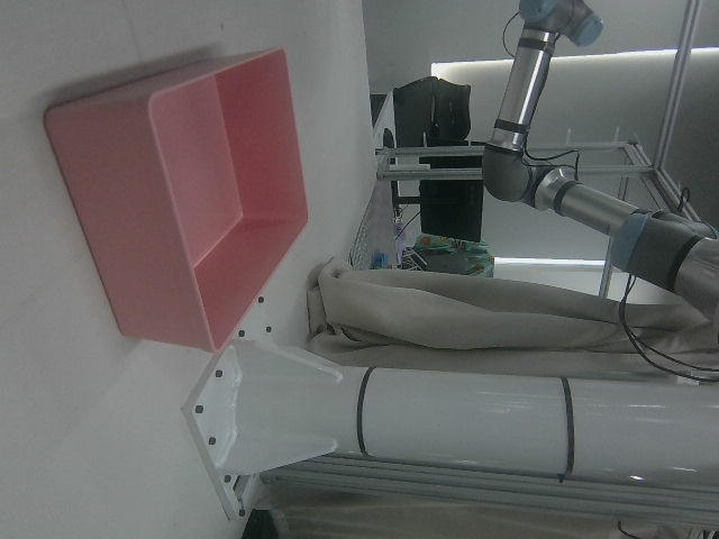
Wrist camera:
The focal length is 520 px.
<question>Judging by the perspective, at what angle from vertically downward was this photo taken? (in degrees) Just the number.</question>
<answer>78</answer>
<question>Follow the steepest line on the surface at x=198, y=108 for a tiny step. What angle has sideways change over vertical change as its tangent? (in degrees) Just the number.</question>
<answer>89</answer>
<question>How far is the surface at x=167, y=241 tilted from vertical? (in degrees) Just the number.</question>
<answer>3</answer>
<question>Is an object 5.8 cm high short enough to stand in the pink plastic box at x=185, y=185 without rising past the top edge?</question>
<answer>yes</answer>
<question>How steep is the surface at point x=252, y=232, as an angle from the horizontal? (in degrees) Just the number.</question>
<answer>89</answer>
